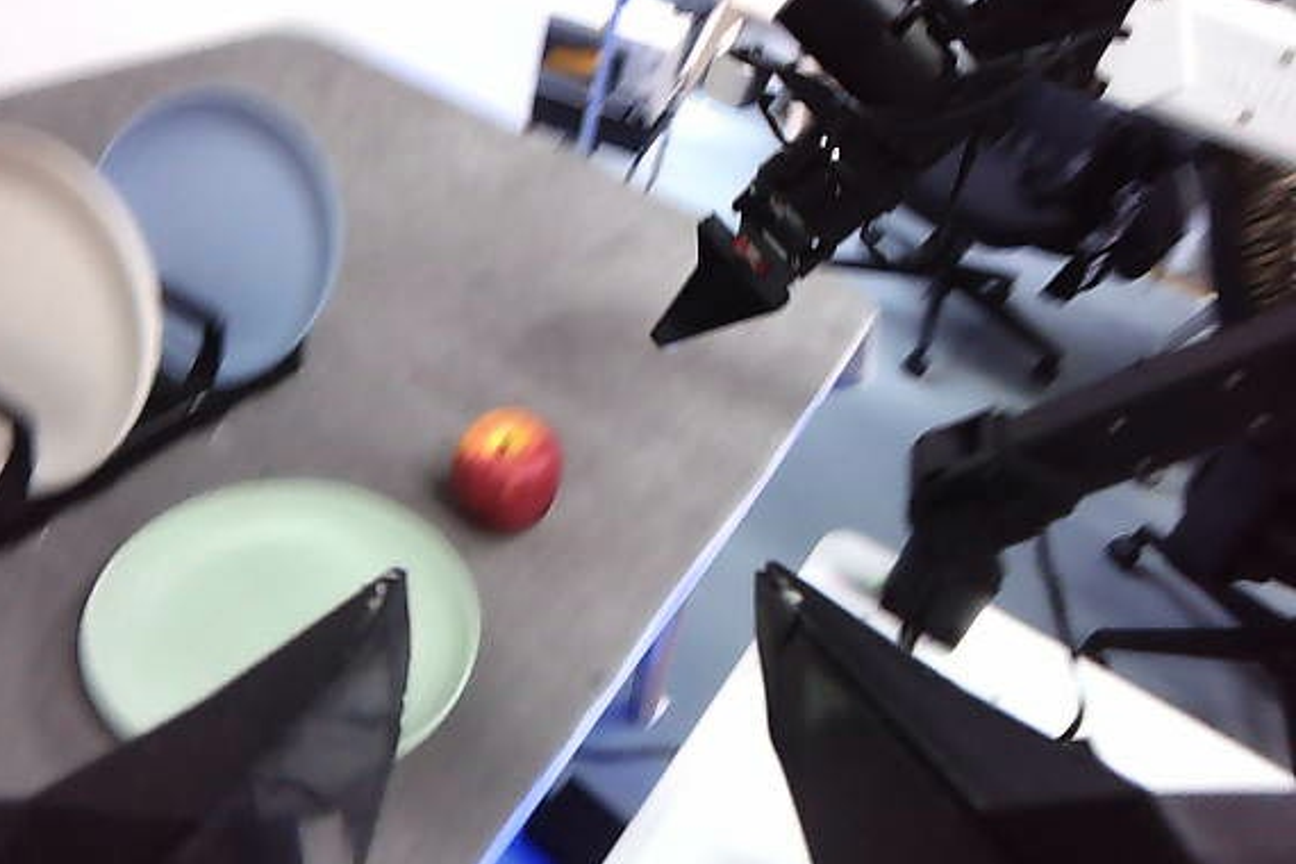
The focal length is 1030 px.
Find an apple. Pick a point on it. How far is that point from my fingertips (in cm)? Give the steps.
Where the fingertips would meet: pixel (584, 601), depth ≈ 13.3 cm
Apple: pixel (505, 469), depth ≈ 64.5 cm
Ahead = object depth - fingertip depth = 64.5 - 13.3 = 51.2 cm
Right of the fingertips ≈ -4.9 cm
Down from the fingertips ≈ 2.1 cm
Distance = √(ahead² + right² + down²) = √(51.2² + (-4.9)² + 2.1²) = 51.5 cm
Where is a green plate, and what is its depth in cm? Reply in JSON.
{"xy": [276, 608], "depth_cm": 58.1}
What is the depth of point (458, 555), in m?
0.649
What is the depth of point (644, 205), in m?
1.089
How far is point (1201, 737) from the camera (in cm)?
66.2
